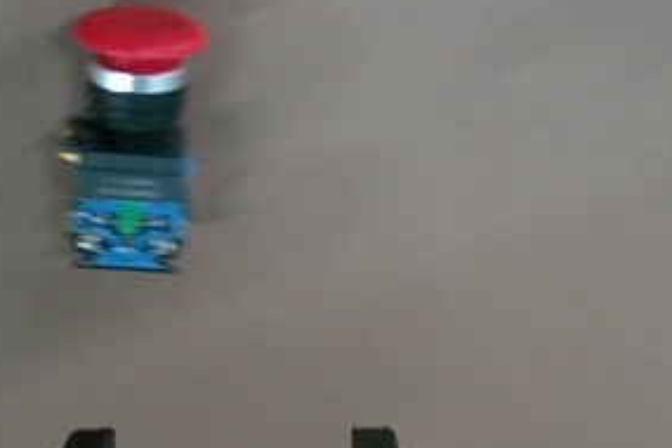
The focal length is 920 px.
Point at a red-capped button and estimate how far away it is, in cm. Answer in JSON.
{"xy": [135, 38], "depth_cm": 26.3}
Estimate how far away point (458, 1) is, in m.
0.29
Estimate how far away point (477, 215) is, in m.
0.32
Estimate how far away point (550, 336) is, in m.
0.34
